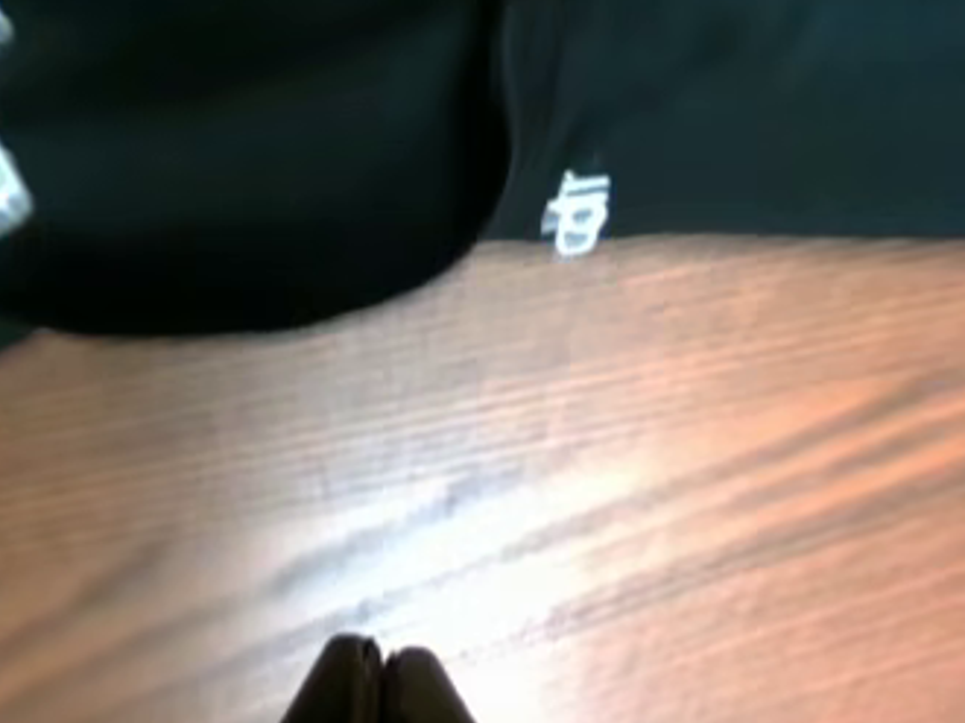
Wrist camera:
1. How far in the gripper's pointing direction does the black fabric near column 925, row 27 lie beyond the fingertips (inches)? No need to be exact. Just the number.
4
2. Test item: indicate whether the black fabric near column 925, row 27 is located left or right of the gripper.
right
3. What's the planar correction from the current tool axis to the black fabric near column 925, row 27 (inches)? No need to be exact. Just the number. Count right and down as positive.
4, -2
